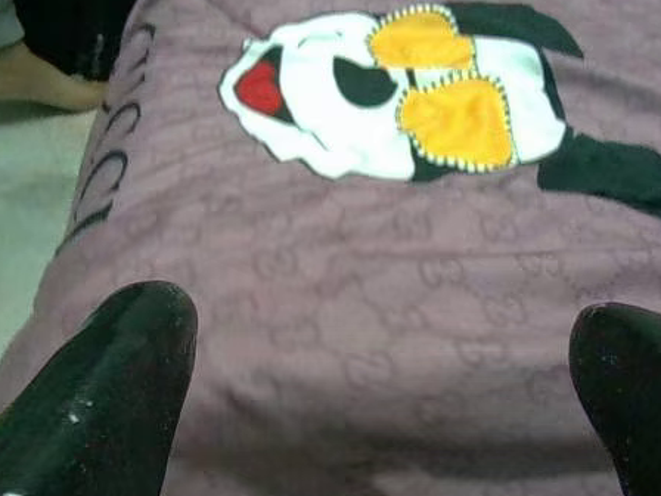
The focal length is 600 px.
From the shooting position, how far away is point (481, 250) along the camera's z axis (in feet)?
0.741

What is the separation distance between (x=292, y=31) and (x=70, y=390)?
339mm

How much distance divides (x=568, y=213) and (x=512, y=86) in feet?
0.404

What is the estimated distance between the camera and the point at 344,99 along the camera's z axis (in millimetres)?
325

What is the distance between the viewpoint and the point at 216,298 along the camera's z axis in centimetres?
20.1

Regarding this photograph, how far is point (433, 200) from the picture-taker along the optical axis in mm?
251

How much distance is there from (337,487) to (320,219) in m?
0.100

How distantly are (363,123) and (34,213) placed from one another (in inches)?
27.21

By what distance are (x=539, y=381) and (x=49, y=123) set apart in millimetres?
946

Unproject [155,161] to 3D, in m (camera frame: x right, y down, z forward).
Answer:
(-0.082, -0.040, 0.288)

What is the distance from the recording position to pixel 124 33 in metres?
0.428

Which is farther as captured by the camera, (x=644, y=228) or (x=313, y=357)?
(x=644, y=228)

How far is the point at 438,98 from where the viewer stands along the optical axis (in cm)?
33.2

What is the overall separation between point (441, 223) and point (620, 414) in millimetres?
156

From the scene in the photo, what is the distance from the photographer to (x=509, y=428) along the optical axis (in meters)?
0.184

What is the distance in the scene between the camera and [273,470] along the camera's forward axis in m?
0.188

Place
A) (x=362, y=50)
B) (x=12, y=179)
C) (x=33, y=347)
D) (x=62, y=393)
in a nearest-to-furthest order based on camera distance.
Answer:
1. (x=62, y=393)
2. (x=33, y=347)
3. (x=362, y=50)
4. (x=12, y=179)

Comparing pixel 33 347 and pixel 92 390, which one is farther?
pixel 33 347

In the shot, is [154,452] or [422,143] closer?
[154,452]

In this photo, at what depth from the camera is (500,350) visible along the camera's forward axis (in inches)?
7.62

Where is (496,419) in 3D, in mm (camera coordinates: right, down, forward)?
(52, 54, 185)

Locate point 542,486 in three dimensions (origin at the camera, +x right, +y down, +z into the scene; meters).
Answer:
(0.070, 0.079, 0.193)

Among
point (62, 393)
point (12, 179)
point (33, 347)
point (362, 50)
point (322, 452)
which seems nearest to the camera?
point (62, 393)
